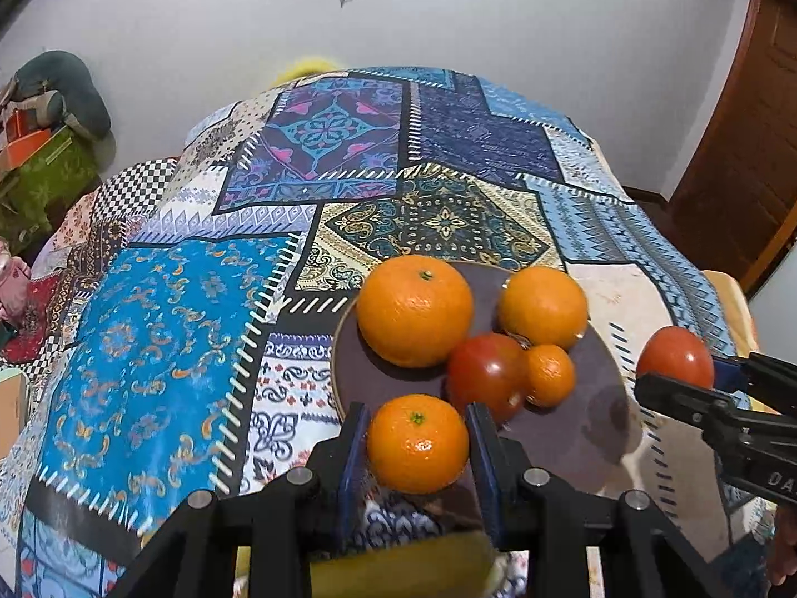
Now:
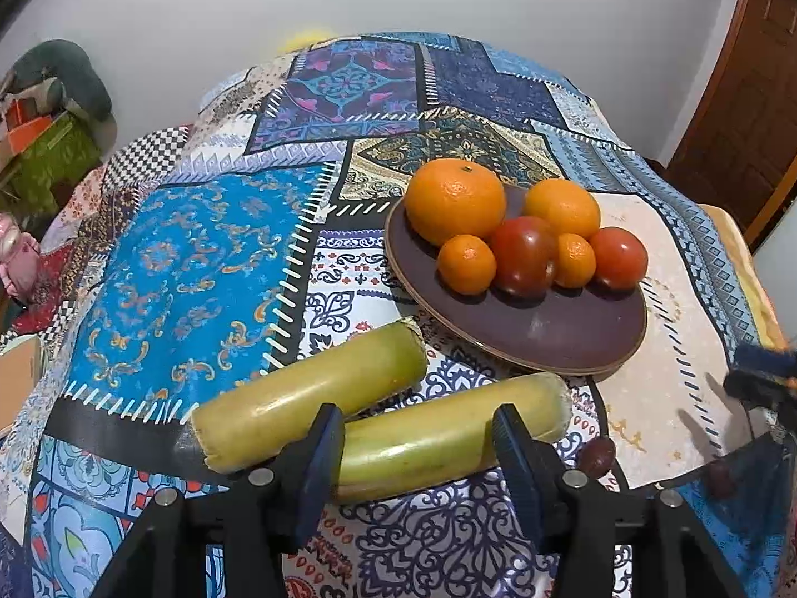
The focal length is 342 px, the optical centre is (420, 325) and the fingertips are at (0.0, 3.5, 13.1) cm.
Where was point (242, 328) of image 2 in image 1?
[189, 443]
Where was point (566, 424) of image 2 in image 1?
[500, 583]
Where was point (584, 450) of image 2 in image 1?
[525, 597]
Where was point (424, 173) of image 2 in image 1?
[381, 277]
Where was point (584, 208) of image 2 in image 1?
[567, 308]
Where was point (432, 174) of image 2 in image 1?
[388, 282]
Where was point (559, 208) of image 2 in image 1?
[538, 311]
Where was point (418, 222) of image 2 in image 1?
[370, 337]
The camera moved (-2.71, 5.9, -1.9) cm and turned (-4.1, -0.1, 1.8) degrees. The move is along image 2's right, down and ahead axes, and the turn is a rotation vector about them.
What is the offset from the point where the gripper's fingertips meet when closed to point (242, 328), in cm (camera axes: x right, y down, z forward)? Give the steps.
In image 1: (189, 443)
Lens distortion: too large to triangulate
Estimated depth ≈ 17.8 cm
Right of the camera ≈ -10.3 cm
Down from the camera ≈ 0.2 cm
From the fingertips = (right, down, depth) - fingertips = (-10.3, 0.2, 17.8) - (0.0, 3.5, 13.1) = (-10.3, -3.3, 4.7) cm
Would closing now pinch that exact spot? no
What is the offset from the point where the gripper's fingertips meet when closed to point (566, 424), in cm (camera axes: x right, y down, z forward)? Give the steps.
In image 1: (500, 583)
Lens distortion: too large to triangulate
Estimated depth ≈ 13.8 cm
Right of the camera ≈ 6.5 cm
Down from the camera ≈ 4.4 cm
From the fingertips = (right, down, depth) - fingertips = (6.5, 4.4, 13.8) - (0.0, 3.5, 13.1) = (6.5, 0.9, 0.7) cm
Would closing now pinch that exact spot? no
